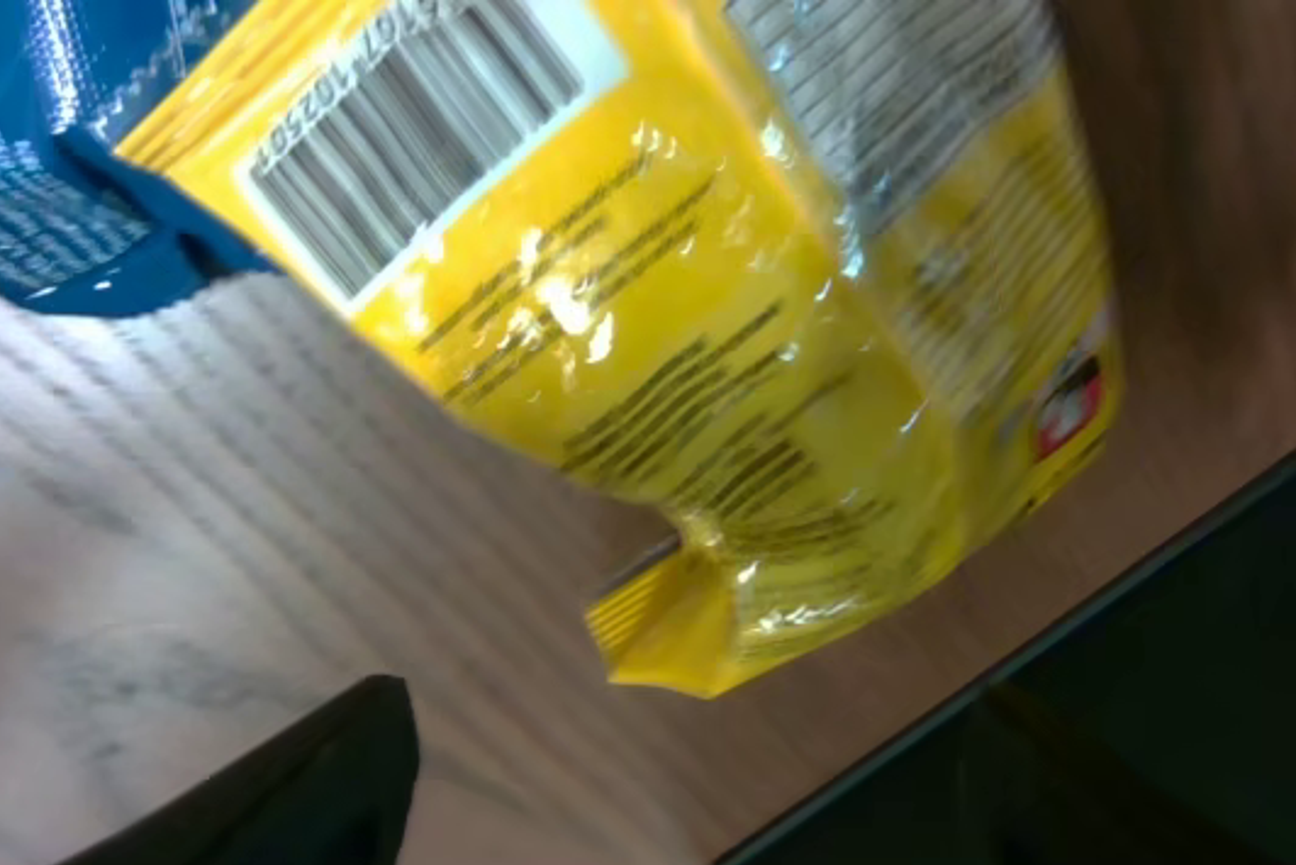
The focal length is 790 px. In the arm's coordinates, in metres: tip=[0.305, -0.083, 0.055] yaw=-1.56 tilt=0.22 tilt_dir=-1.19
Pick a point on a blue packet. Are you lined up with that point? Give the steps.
Blue packet: at (20, 169)
Where the gripper would land: (607, 487)
Gap right in the image ≈ -0.071 m
Gap up in the image ≈ 0.062 m
Image right, in the arm's axes = (cos(yaw), sin(yaw)) = (cos(-1.56), sin(-1.56)) = (0.011, -1.000)
Image up, in the arm's axes = (-sin(yaw), cos(yaw)) = (1.000, 0.011)
Move = gap right · image right + gap up · image up = -0.071 · (0.011, -1.000) + 0.062 · (1.000, 0.011) = (0.061, 0.072) m
New position = tip + move = (0.305, -0.083) + (0.061, 0.072) = (0.366, -0.011) m
Length of the move = √(0.061² + 0.072²) = 0.094 m
Lined up (within 0.02 m)? 0.094 ≥ 0.02, so no
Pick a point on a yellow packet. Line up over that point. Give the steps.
Yellow packet: at (727, 317)
Where the gripper would land: (607, 487)
Gap right in the image ≈ 0.008 m
Gap up in the image ≈ 0.047 m
Image right, in the arm's axes = (cos(yaw), sin(yaw)) = (cos(-1.56), sin(-1.56)) = (0.011, -1.000)
Image up, in the arm's axes = (-sin(yaw), cos(yaw)) = (1.000, 0.011)
Move = gap right · image right + gap up · image up = 0.008 · (0.011, -1.000) + 0.047 · (1.000, 0.011) = (0.047, -0.007) m
New position = tip + move = (0.305, -0.083) + (0.047, -0.007) = (0.352, -0.090) m
Length of the move = √(0.047² + (-0.007)²) = 0.048 m
Lined up to begin with (within 0.02 m)? 0.048 ≥ 0.02, so no
